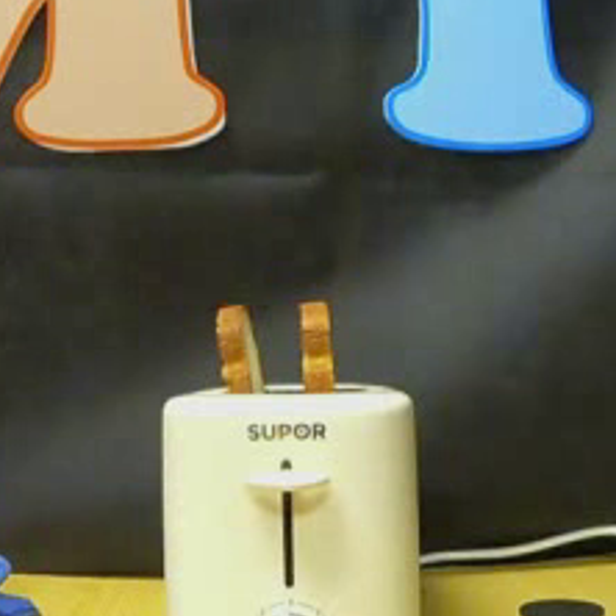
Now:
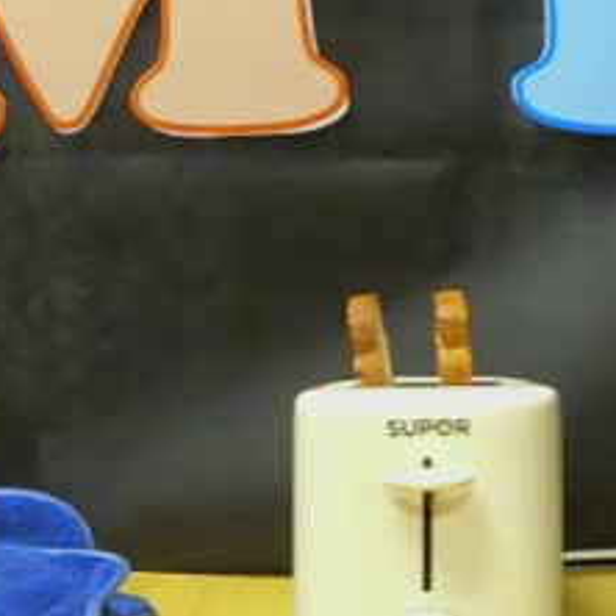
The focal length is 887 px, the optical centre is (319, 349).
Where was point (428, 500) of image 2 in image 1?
[288, 501]
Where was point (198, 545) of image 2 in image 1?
[79, 547]
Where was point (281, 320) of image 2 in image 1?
[156, 330]
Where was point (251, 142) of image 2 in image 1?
[129, 157]
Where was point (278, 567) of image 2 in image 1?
[151, 567]
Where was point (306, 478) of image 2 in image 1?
[173, 480]
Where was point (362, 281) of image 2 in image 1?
[232, 292]
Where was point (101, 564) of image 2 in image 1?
out of view
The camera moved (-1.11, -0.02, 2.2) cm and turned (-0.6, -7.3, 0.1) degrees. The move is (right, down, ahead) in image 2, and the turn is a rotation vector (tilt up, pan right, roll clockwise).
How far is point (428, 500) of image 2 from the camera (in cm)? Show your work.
Same point in image 1: (288, 501)
Lens distortion: too large to triangulate
Depth by eye ≈ 38.9 cm
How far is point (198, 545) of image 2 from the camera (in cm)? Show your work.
Same point in image 1: (79, 547)
Lens distortion: too large to triangulate
Depth by eye ≈ 66.8 cm
